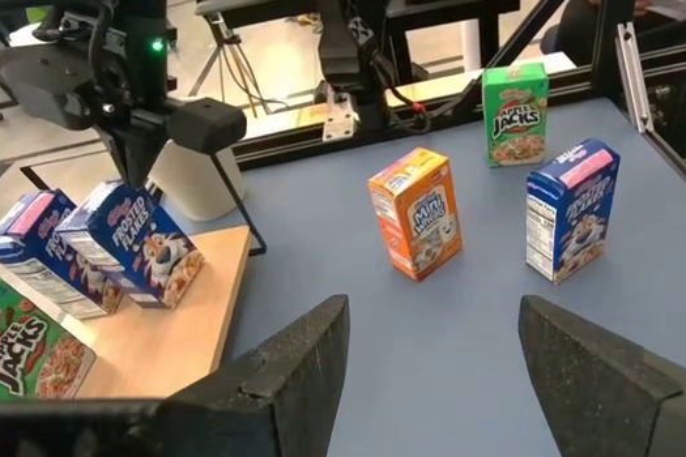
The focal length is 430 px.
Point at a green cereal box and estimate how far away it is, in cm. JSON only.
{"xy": [516, 82], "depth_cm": 48.5}
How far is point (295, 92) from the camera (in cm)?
267.5
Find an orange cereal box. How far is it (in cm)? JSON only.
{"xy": [412, 187], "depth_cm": 38.8}
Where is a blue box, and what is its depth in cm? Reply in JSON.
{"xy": [571, 183], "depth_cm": 34.5}
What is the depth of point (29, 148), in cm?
290.1
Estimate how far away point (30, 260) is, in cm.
37.6
